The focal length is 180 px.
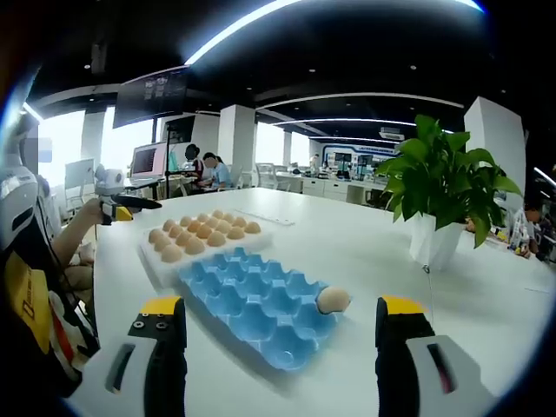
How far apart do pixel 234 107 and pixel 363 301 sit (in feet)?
16.022

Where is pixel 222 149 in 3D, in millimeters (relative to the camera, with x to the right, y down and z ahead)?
(-1542, -1696, 4457)

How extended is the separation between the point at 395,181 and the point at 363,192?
3004mm

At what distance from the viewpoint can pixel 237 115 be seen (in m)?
4.083

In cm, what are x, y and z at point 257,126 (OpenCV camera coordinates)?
(-72.5, -269.0, 513.3)

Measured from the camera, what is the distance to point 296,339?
163 millimetres

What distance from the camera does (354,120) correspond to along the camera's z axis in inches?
177.96

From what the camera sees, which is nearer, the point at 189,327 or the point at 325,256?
the point at 189,327

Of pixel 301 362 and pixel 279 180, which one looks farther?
pixel 279 180

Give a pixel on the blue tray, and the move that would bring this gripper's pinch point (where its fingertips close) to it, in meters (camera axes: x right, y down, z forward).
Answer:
(252, 304), offset (-0.045, 0.052, 0.069)

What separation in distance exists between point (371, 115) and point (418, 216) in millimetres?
4942

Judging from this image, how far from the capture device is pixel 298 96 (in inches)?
140.51

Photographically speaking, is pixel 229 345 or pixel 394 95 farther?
pixel 394 95

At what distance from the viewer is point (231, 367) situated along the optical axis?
138 millimetres

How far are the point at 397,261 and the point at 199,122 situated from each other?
544.4cm

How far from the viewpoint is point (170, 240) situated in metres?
0.354

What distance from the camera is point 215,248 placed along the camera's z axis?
13.44 inches

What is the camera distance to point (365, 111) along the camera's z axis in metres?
3.785
